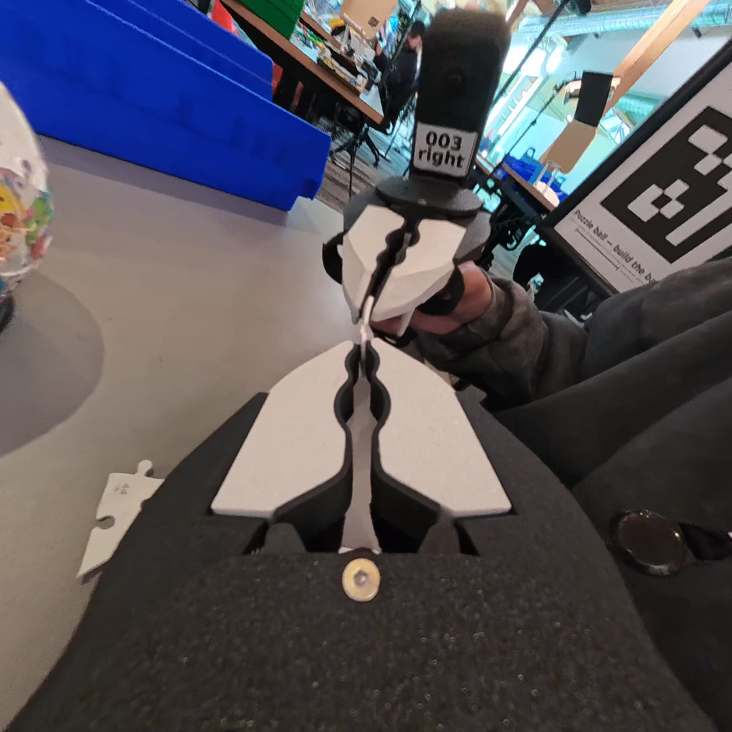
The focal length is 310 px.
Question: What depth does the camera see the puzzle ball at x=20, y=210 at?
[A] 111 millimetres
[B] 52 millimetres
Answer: A

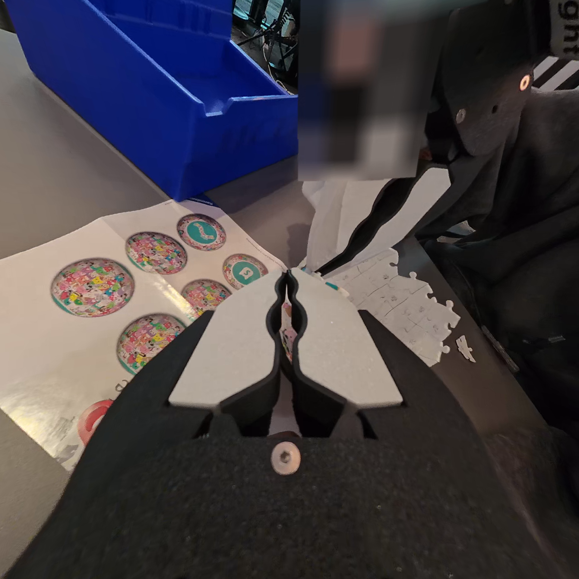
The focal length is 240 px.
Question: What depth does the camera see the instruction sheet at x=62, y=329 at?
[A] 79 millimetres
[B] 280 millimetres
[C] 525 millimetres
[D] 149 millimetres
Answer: D

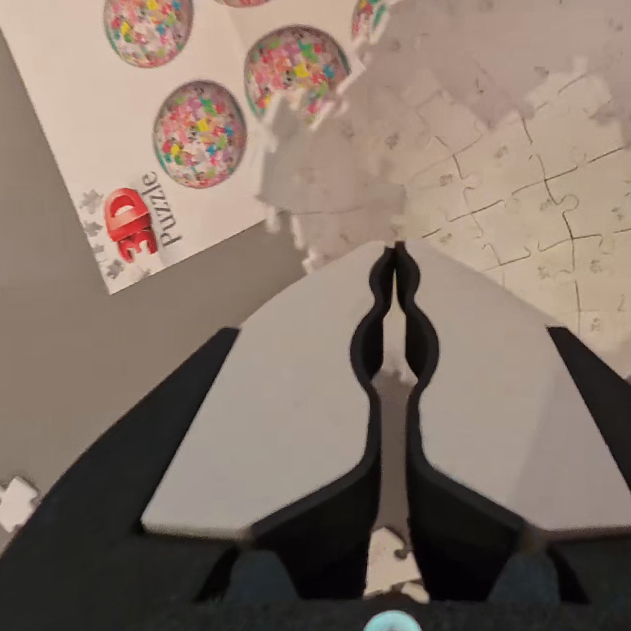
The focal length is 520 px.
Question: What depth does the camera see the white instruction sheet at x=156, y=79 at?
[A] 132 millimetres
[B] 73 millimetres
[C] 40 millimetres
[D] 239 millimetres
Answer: D

